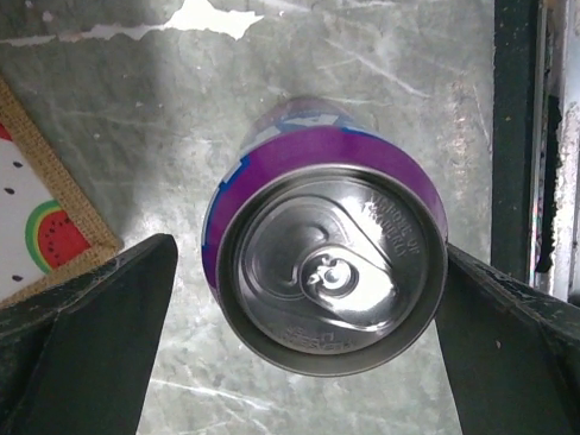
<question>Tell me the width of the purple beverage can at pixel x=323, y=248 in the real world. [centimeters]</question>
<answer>6.1 cm</answer>
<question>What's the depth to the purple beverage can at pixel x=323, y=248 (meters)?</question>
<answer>0.105 m</answer>
